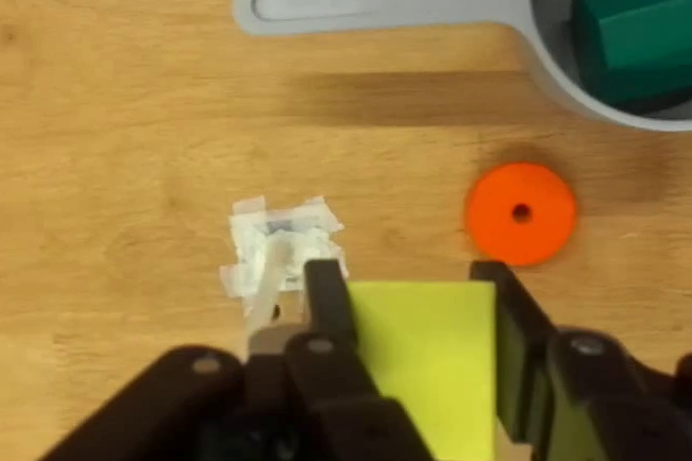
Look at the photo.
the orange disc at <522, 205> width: 3.7 cm.
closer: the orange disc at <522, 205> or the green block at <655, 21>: The green block.
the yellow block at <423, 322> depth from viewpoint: 15.0 cm.
